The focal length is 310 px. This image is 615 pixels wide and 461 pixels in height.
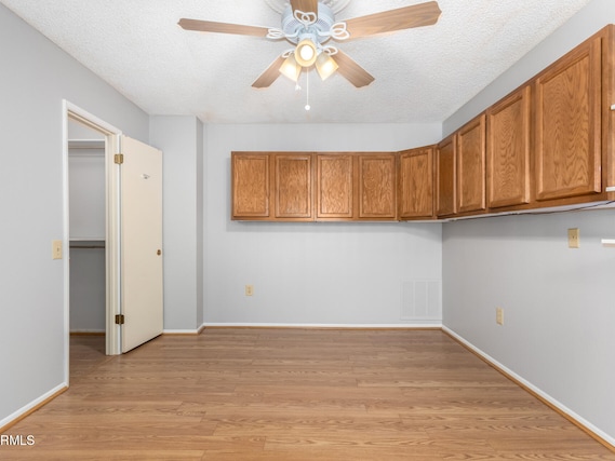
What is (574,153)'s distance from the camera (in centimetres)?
153

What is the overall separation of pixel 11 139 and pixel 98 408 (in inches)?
70.3

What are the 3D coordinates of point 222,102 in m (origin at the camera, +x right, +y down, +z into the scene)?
(-0.86, -1.30, 3.11)

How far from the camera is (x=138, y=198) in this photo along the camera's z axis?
10.2ft

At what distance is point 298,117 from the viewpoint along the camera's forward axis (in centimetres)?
355

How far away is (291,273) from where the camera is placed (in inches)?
148

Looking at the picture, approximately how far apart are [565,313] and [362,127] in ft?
8.83

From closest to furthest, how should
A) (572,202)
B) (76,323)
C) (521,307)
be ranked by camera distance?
(572,202)
(521,307)
(76,323)

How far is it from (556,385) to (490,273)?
3.24ft

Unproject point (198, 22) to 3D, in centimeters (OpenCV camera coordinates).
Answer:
(-54, -103, 153)

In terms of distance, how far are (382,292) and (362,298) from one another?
248 millimetres

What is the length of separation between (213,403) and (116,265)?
166 centimetres

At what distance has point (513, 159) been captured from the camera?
6.48 feet

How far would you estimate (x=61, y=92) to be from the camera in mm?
2228

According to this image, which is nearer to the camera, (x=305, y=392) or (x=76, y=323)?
(x=305, y=392)

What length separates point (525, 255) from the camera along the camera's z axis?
2.38 meters

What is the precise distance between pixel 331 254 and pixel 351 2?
254 centimetres

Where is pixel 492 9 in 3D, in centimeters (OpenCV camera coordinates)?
(109, -131, 184)

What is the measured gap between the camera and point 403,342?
3.28m

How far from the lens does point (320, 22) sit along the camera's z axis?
1702 mm

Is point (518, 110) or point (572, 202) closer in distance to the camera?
point (572, 202)

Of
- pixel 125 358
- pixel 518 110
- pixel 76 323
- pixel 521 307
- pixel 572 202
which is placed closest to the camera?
pixel 572 202

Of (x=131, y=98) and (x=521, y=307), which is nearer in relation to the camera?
(x=521, y=307)
